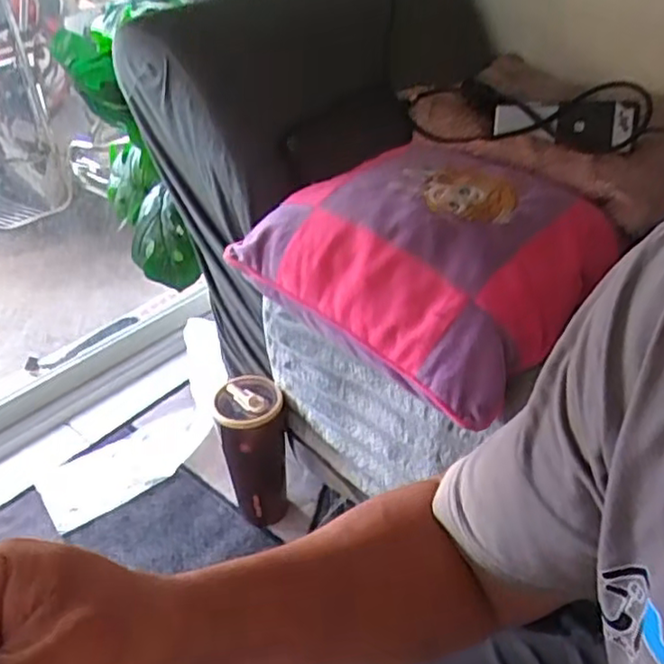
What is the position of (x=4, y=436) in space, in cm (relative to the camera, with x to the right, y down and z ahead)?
(-52.1, 16.5, 106.6)

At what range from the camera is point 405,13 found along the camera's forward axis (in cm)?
97.9

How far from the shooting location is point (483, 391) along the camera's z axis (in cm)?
58.0

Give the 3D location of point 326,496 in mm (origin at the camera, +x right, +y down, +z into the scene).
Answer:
(-8, 233, 949)

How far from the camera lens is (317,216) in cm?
67.2

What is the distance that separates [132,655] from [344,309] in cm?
43.2

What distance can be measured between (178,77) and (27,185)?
1.57m

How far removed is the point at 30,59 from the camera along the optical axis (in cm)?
182.2

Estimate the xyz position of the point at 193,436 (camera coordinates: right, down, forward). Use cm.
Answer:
(-22.3, 16.8, 108.1)

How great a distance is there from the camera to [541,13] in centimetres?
93.8

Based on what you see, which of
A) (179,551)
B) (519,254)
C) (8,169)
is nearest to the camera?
(519,254)

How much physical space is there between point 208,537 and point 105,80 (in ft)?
2.03

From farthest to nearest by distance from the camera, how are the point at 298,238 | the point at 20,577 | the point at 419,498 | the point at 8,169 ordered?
the point at 8,169 > the point at 298,238 > the point at 419,498 > the point at 20,577

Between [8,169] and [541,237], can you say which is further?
[8,169]

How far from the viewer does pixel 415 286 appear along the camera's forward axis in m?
0.61

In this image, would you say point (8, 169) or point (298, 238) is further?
point (8, 169)

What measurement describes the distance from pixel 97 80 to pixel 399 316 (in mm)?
519

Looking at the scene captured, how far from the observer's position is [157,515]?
3.171 feet

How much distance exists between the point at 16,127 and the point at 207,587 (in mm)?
1986

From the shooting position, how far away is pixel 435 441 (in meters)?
0.68

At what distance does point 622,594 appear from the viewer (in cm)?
31.3

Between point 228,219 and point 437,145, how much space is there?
0.25 m

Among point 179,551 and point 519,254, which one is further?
point 179,551
